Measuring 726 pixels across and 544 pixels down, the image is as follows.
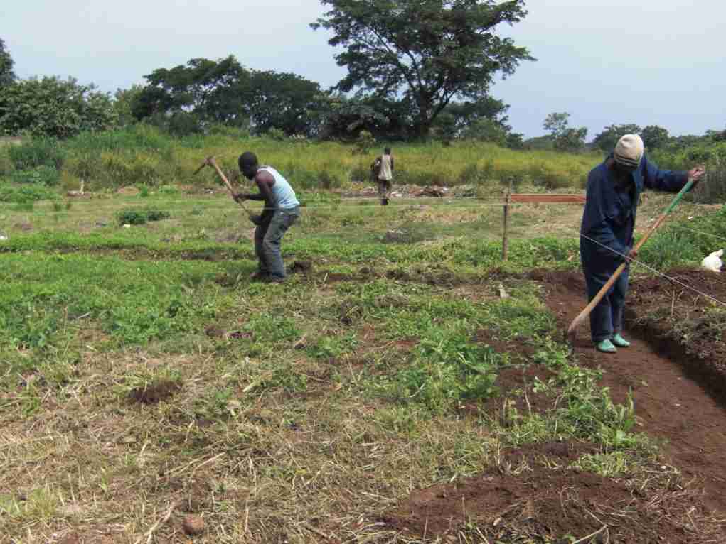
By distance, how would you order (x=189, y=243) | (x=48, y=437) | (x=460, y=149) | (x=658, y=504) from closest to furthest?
(x=658, y=504)
(x=48, y=437)
(x=189, y=243)
(x=460, y=149)

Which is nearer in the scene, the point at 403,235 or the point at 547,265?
the point at 547,265

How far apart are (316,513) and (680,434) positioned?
211 centimetres

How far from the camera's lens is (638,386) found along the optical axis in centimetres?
425

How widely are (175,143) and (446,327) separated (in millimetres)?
16317

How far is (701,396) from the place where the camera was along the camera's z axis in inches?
168

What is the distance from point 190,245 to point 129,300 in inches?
114

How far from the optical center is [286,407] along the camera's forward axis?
13.0 feet

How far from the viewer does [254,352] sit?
15.7 feet

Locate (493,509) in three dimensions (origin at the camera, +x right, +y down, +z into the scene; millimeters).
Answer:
(593, 1079, 2941)

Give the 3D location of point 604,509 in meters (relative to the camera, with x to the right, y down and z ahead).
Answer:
(1.08, 1.06, 2.90)

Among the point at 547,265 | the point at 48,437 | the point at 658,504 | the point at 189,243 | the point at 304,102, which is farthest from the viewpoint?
the point at 304,102

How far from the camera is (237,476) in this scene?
3289mm

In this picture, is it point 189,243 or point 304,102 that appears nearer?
point 189,243

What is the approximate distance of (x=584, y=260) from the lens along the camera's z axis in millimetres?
4827

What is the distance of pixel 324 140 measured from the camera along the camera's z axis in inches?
1024

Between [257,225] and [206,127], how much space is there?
61.2 ft

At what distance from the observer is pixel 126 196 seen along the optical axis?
14401mm

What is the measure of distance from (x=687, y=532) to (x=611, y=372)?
174 centimetres

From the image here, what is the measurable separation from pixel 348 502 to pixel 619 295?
9.11 feet

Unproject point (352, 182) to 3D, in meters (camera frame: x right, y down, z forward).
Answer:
(-0.28, -2.38, 17.19)

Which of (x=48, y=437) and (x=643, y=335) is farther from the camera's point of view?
(x=643, y=335)

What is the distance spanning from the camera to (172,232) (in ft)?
33.0
